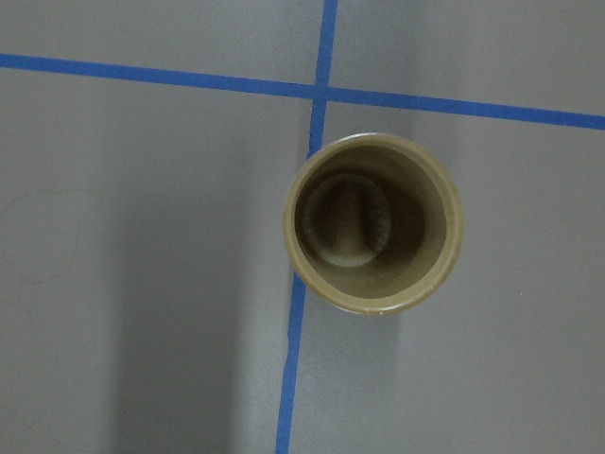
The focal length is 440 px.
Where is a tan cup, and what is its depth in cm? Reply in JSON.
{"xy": [374, 222], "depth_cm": 31.8}
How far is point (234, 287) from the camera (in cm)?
32.8
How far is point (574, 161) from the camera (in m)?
0.32
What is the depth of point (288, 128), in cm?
32.3
